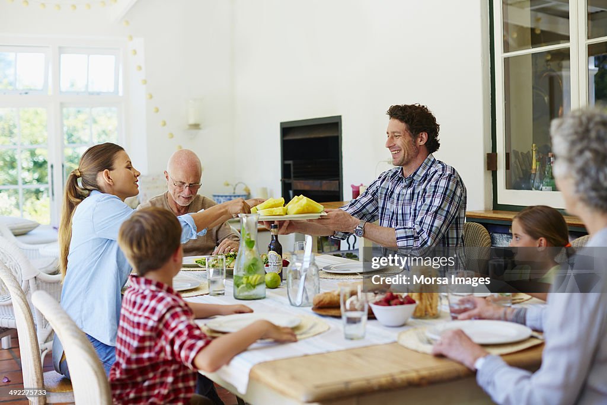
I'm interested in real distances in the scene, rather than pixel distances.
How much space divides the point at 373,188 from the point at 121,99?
15.3 ft

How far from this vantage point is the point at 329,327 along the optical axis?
165 centimetres

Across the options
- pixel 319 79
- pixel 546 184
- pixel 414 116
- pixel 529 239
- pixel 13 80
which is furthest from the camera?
pixel 13 80

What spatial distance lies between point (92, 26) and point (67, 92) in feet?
2.47

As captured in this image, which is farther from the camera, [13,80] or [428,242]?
[13,80]

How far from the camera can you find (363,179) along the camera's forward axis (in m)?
5.12

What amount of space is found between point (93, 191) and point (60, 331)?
2.79 feet

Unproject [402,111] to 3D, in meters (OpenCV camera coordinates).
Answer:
(0.45, -0.41, 3.00)

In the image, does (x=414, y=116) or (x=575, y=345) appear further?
(x=414, y=116)

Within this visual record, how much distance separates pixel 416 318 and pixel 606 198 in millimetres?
644

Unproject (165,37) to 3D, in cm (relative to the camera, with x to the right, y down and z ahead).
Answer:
(-145, -173, 690)

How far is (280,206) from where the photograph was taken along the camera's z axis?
8.36 ft

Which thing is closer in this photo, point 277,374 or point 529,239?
point 277,374

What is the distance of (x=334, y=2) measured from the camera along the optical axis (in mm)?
5469

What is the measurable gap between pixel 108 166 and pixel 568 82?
254cm

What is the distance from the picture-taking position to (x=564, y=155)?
4.15 feet

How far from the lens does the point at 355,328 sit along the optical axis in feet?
5.01

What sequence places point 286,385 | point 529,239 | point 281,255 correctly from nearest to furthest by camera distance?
point 286,385 → point 529,239 → point 281,255

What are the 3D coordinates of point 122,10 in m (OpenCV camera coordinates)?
(-1.77, -1.87, 6.41)

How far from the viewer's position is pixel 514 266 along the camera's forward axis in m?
2.20

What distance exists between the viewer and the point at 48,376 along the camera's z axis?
2.23 meters

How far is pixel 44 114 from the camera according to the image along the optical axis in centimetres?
684

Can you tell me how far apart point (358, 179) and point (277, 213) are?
277 cm
